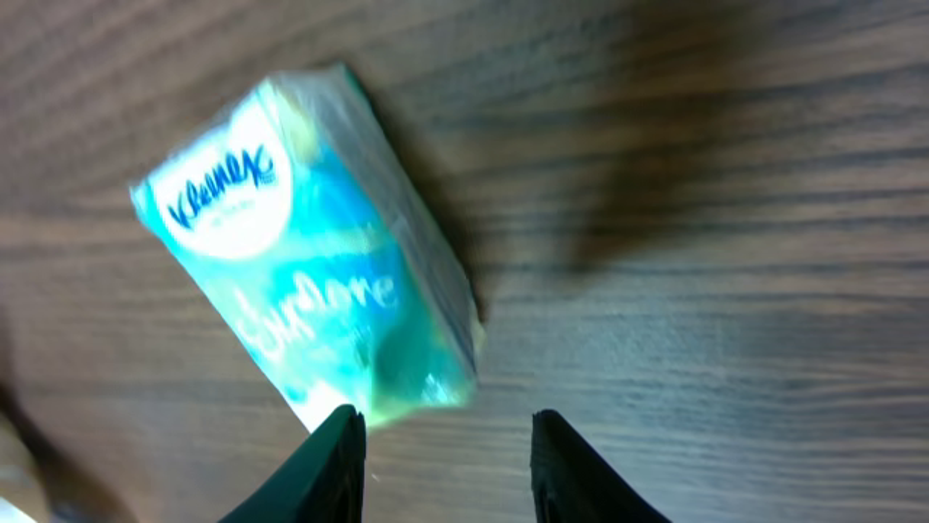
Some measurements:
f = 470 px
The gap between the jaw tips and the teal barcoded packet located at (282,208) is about 56 millimetres.
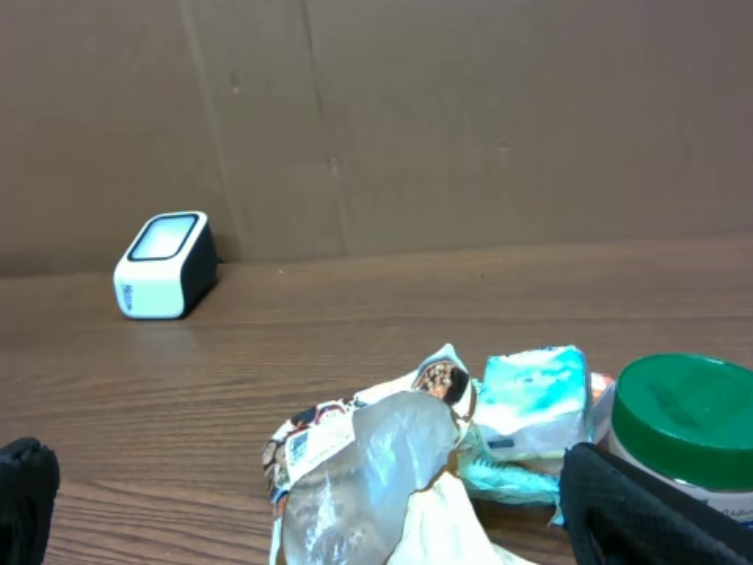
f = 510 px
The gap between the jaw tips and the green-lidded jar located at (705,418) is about 205 millimetres.
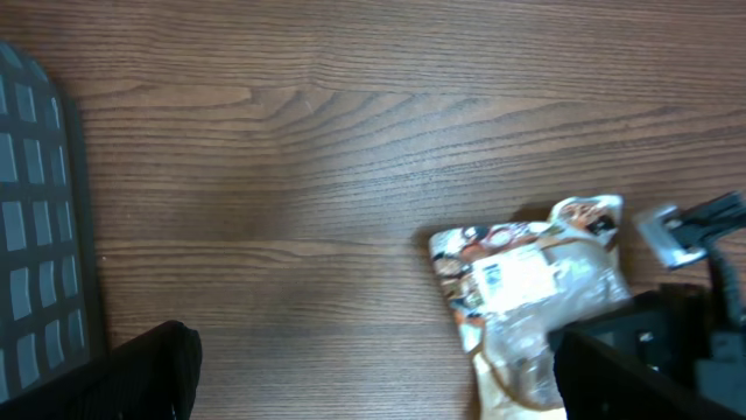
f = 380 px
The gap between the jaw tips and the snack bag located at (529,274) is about 205 millimetres.
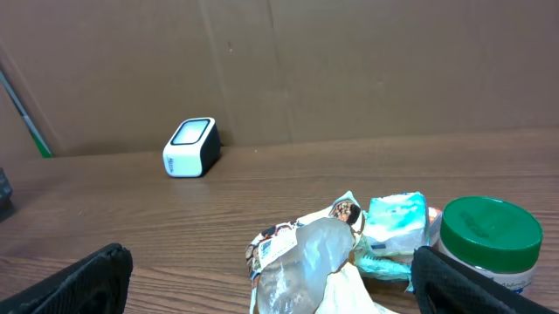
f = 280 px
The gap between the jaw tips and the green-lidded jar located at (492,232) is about 205 millimetres.
